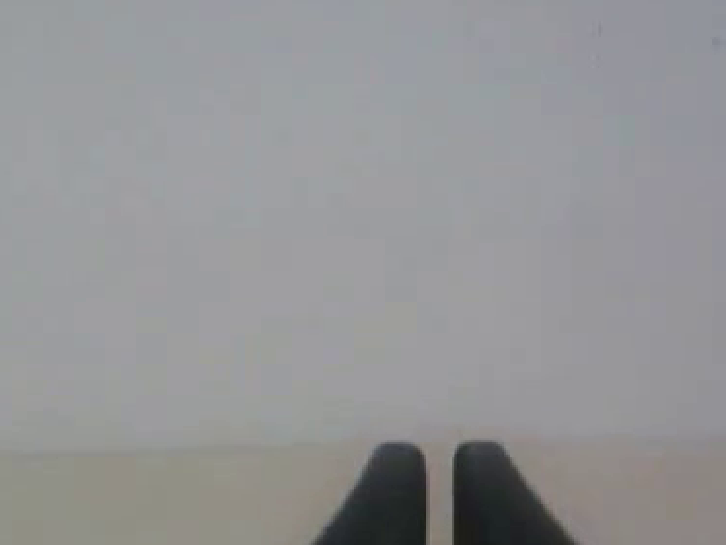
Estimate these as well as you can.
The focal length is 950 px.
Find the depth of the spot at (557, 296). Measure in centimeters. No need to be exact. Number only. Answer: 65
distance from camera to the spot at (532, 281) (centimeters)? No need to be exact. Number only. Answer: 65
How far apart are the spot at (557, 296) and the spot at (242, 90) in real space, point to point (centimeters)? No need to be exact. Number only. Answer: 25
